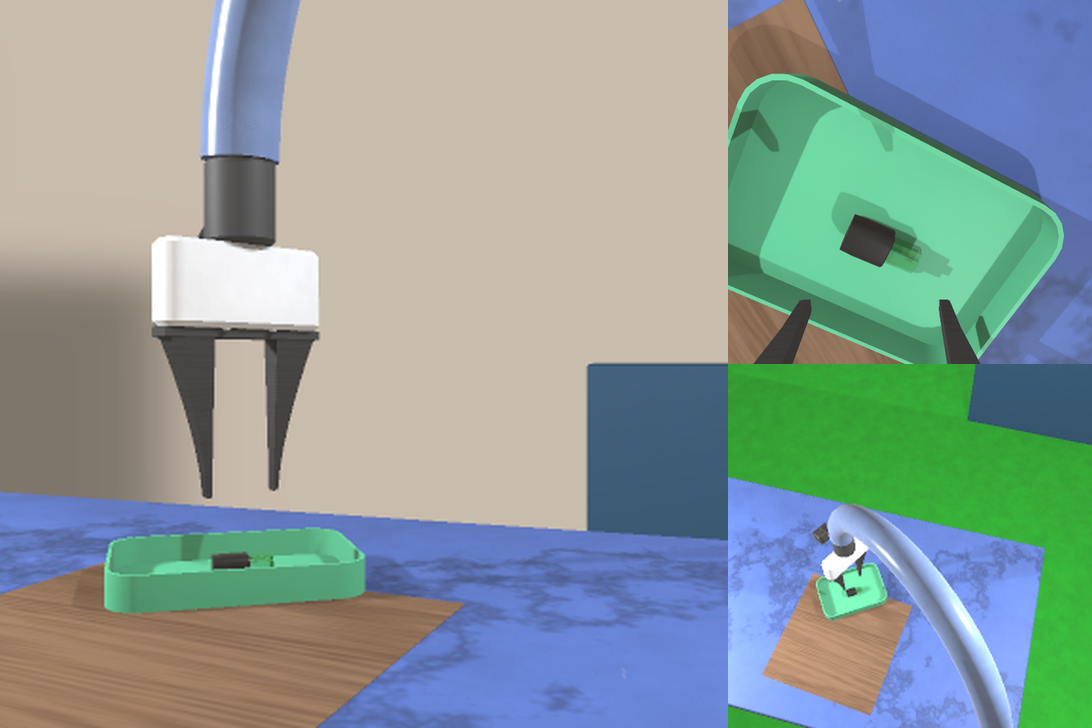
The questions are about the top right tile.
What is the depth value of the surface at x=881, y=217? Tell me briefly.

Estimated at 16.2 cm.

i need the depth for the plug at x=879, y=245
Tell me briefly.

It's roughly 15.0 cm from the lens.

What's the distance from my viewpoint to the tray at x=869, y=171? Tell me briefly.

Maybe 15.4 cm.

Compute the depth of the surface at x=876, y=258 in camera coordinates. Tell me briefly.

Roughly 15.2 cm.

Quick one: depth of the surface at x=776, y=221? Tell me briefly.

The depth is 16.1 cm.

